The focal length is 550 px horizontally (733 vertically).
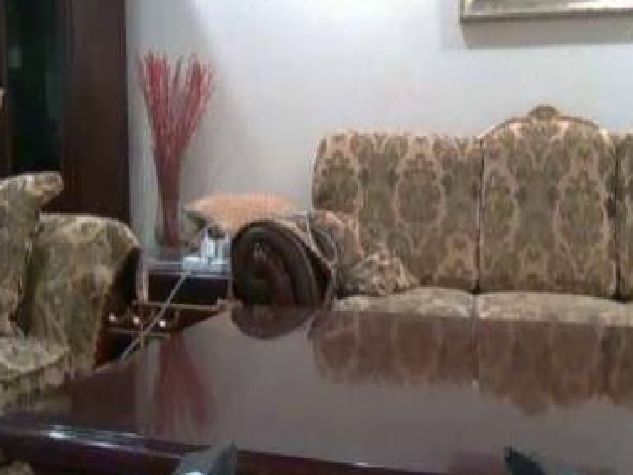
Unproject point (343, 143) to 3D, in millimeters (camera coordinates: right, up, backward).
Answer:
(123, 320, -2529)

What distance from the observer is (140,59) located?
3.153 m

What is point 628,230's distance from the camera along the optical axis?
2141mm

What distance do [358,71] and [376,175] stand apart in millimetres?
542

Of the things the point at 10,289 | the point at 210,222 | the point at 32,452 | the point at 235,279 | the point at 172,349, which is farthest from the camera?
the point at 210,222

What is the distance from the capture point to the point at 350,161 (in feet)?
8.212

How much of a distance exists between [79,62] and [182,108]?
51.3cm

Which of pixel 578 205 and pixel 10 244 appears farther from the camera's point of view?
pixel 578 205

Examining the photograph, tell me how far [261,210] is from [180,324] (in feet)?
1.882

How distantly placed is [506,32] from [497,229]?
2.534 ft

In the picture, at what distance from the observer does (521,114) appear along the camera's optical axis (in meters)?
2.574

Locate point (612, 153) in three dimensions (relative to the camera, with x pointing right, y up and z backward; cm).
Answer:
(122.2, 25.9, -222.5)

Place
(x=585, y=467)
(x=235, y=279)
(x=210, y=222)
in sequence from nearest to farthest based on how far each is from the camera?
(x=585, y=467) < (x=235, y=279) < (x=210, y=222)

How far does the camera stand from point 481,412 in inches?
28.10

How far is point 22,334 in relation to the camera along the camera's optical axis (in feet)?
4.783

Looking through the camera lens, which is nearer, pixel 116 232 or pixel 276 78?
pixel 116 232

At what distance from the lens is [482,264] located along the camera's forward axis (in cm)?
229.2

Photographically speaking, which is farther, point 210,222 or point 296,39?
point 296,39

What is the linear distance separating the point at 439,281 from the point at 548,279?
442 mm

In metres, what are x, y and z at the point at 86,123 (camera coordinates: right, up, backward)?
(-1.174, 0.433, -2.850)

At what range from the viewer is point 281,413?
28.30 inches

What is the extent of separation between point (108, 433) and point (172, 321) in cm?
149.0

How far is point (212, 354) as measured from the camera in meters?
1.010
